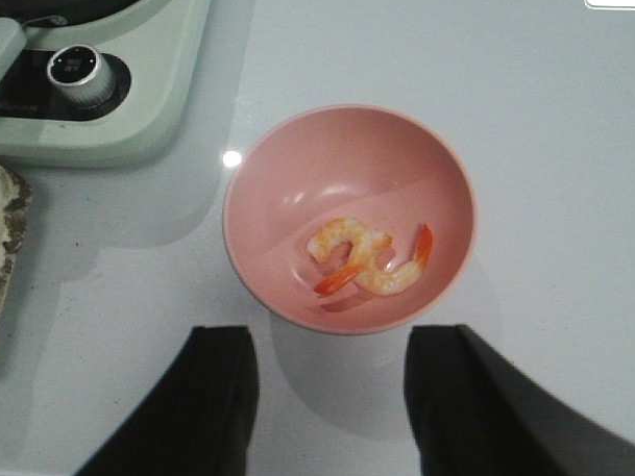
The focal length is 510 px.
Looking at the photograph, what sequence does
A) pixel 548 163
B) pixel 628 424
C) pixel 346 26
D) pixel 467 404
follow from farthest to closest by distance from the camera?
pixel 346 26 > pixel 548 163 > pixel 628 424 > pixel 467 404

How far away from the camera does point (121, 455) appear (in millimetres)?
76

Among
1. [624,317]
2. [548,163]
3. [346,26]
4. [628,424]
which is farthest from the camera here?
[346,26]

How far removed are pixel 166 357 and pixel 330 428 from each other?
0.104m

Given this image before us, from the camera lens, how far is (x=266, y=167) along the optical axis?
0.297 metres

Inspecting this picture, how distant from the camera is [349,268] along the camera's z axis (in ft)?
0.972

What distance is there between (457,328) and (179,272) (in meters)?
0.246

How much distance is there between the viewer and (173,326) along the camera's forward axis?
1.028 ft

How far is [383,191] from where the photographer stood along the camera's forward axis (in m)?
0.320

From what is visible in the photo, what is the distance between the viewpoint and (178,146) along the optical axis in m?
0.364

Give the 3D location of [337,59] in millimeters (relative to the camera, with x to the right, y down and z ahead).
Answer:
(15, -134, 385)

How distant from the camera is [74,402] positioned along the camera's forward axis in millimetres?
299

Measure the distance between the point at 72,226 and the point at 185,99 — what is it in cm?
11.3

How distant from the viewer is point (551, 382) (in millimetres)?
287

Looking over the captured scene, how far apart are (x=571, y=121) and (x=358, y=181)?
6.20 inches

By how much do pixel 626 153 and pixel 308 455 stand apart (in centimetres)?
27.7

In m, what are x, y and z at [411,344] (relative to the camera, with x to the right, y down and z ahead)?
(0.020, 0.022, 0.109)

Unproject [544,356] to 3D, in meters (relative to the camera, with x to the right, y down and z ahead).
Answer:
(0.128, 0.067, 0.292)

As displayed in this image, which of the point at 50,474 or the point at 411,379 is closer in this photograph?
the point at 411,379

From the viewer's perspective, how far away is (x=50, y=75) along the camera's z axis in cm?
29.5

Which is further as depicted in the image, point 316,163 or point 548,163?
point 548,163

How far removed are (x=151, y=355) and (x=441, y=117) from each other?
24.7 centimetres

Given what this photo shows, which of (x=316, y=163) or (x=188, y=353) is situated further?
(x=316, y=163)
